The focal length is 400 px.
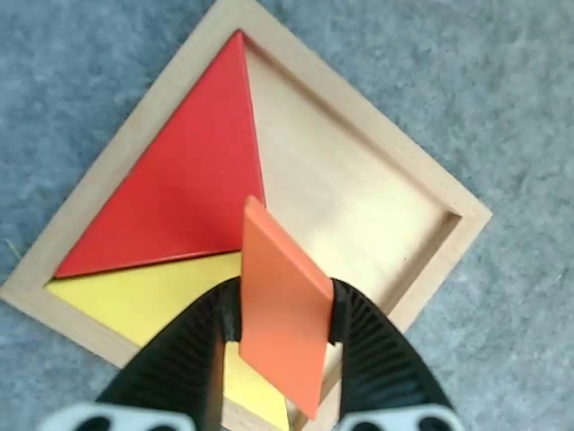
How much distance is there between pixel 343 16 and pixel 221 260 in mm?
95

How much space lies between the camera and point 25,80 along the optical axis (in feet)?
0.42

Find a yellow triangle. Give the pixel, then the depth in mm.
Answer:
(144, 301), 135 mm

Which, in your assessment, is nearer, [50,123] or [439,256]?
[50,123]

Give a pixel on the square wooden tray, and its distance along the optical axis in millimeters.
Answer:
(387, 153), 145 millimeters

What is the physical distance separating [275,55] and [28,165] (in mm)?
88

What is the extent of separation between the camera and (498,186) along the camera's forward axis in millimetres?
163

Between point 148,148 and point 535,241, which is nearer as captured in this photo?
point 148,148

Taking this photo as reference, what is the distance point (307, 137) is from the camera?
0.475 feet

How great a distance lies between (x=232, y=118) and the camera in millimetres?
131

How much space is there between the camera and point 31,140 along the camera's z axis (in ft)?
0.43

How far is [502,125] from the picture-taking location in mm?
160

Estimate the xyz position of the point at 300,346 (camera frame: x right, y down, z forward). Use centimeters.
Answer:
(0.1, 3.8, 11.9)

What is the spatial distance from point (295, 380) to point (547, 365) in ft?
0.40

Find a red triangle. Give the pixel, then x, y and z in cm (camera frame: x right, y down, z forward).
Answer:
(179,180), at (-3.8, -1.2, 13.1)

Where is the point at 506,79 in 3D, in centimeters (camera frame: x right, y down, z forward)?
(8.1, -5.3, 15.7)

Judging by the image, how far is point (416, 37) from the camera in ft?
0.49

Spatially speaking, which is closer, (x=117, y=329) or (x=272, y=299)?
(x=272, y=299)

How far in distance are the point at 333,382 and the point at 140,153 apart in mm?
110

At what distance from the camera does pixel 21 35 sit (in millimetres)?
126
